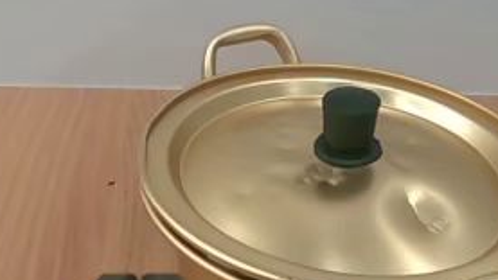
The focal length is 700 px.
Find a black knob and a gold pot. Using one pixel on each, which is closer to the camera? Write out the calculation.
Black knob: at (347, 126), depth ≈ 27.5 cm
Gold pot: at (355, 239), depth ≈ 24.6 cm
Compare the depths: 24.6 < 27.5
Answer: gold pot
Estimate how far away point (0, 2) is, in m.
0.466
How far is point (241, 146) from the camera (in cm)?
30.1
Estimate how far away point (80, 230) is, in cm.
36.2
